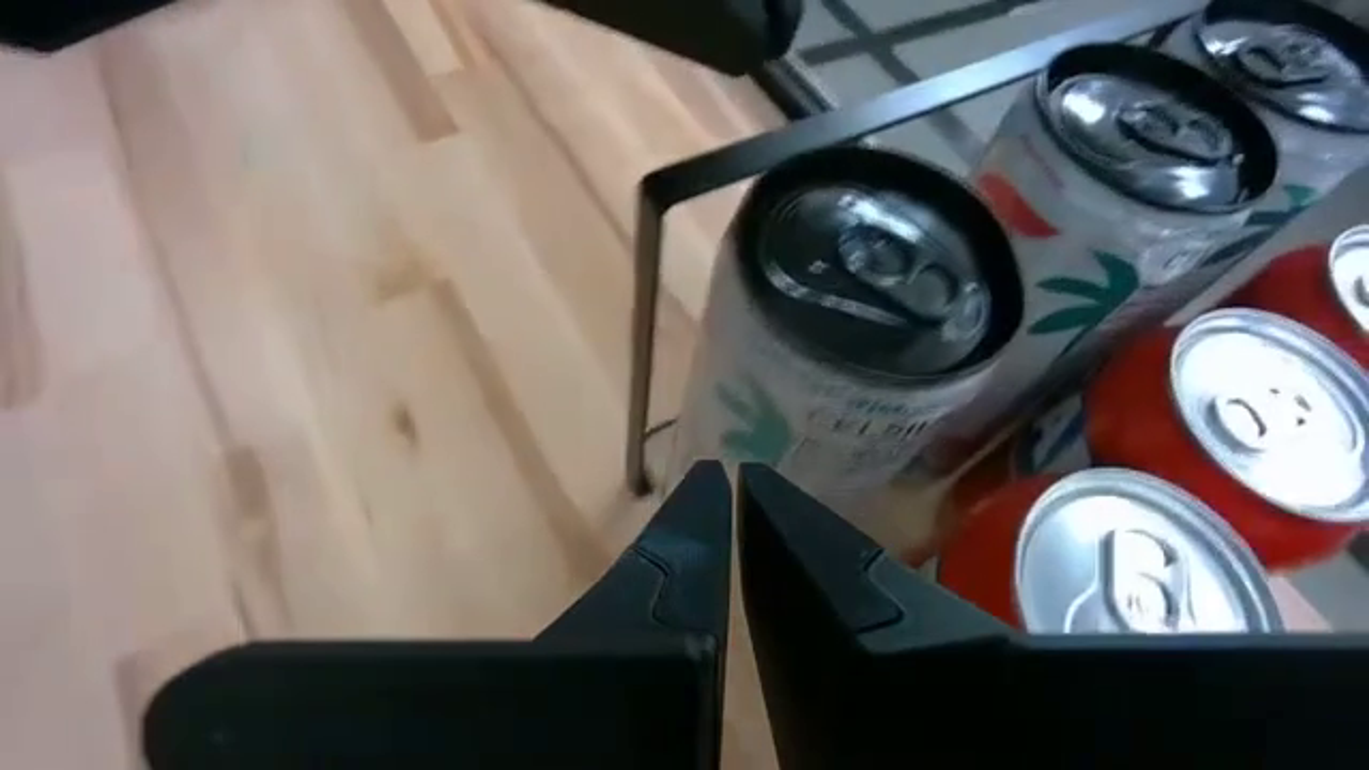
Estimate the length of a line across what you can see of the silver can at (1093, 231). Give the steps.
True span ≈ 12.6 cm
Opposite edges: (970, 455), (1186, 66)
Span in the image = √((1186 − 970)² + (455 − 66)²) = 445 px
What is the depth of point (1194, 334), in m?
0.168
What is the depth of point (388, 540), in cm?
28.5
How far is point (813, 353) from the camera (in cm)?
12.3
